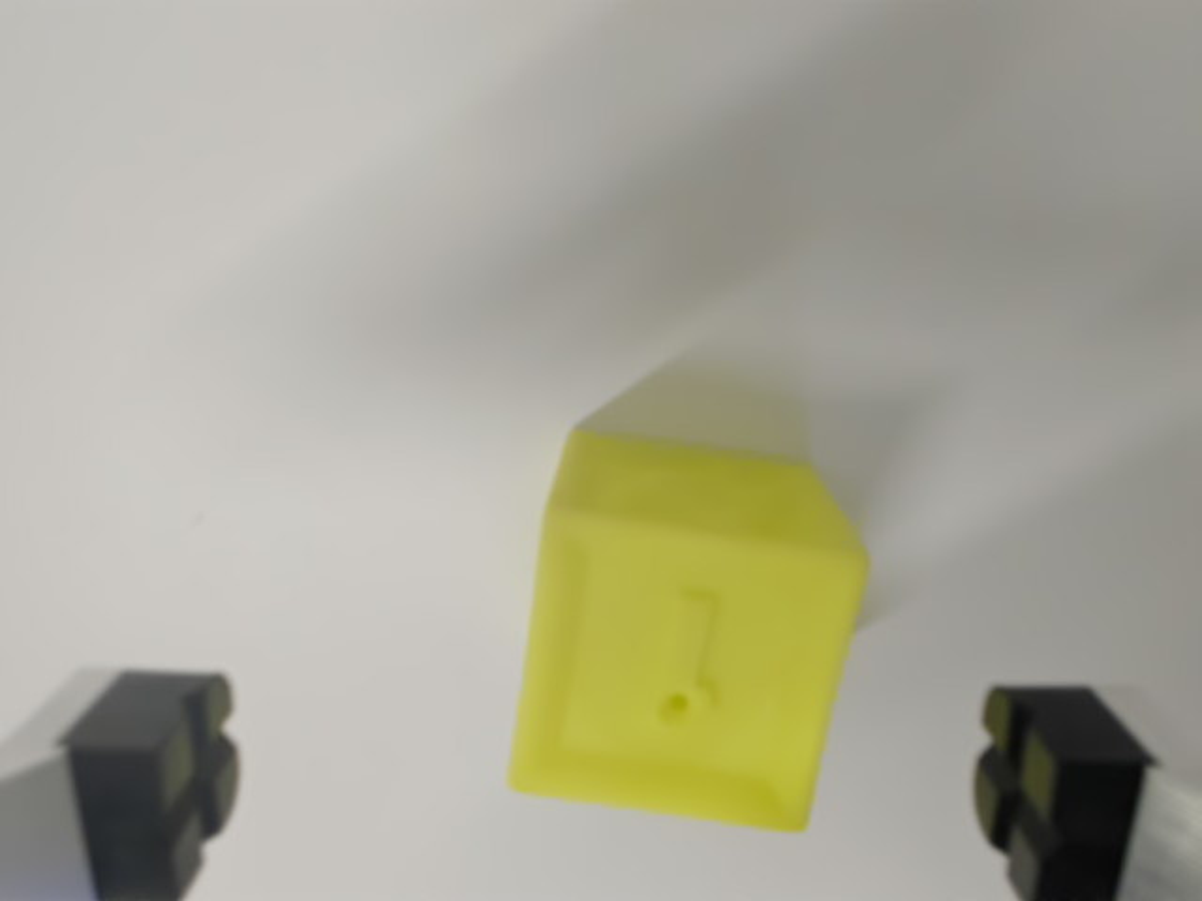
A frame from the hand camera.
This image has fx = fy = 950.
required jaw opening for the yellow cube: 5.3cm
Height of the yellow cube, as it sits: 5.7cm
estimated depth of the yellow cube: 16.1cm
